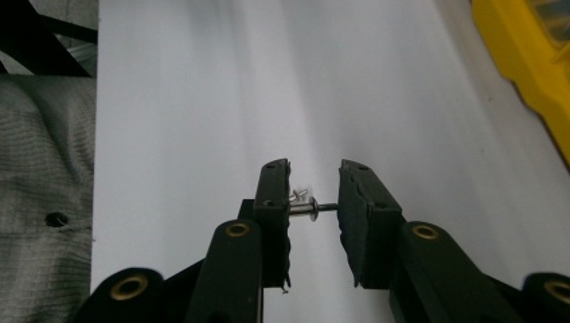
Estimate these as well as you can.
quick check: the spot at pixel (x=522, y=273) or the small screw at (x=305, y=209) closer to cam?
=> The nearer one is the small screw at (x=305, y=209).
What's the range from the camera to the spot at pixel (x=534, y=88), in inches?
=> Roughly 6.2in from the viewpoint.
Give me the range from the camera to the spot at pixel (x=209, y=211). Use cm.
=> 19.2cm or so.
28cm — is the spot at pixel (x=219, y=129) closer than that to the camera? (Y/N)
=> Y
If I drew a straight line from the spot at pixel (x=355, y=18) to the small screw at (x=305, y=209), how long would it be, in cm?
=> About 17.0cm apart.
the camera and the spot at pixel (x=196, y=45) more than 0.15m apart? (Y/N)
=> Y
